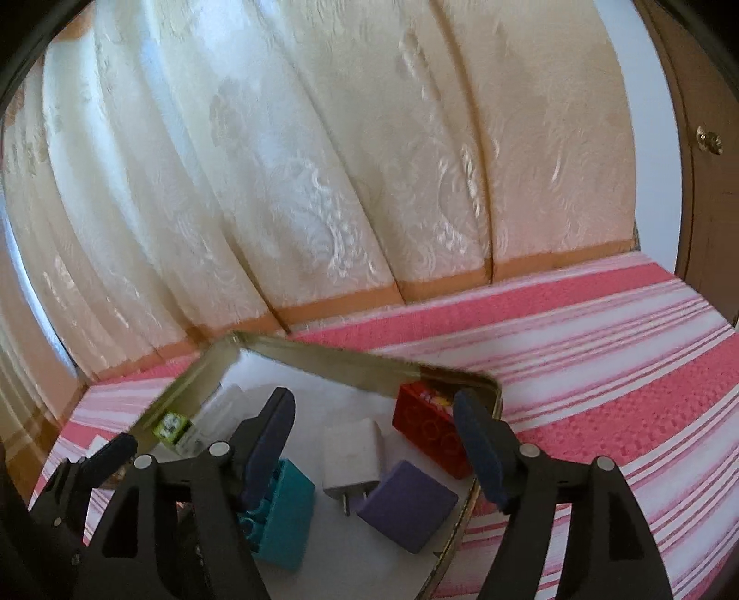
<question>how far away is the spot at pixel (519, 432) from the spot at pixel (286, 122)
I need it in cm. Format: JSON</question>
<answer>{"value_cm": 31.1}</answer>
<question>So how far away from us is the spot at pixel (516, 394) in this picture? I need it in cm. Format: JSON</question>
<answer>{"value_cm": 19.1}</answer>
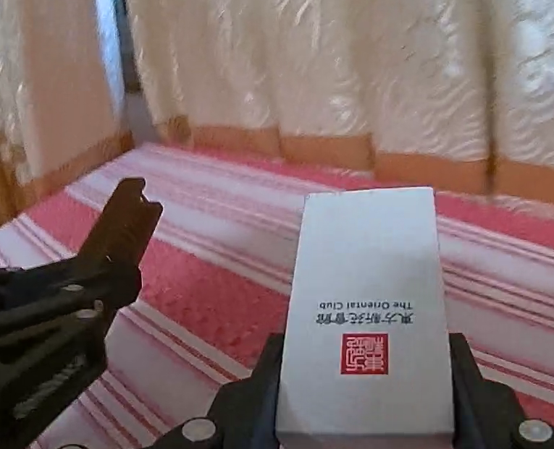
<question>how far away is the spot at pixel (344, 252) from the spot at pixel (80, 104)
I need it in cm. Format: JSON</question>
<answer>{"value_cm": 42.5}</answer>
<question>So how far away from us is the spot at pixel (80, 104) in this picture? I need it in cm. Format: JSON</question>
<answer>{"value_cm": 44.5}</answer>
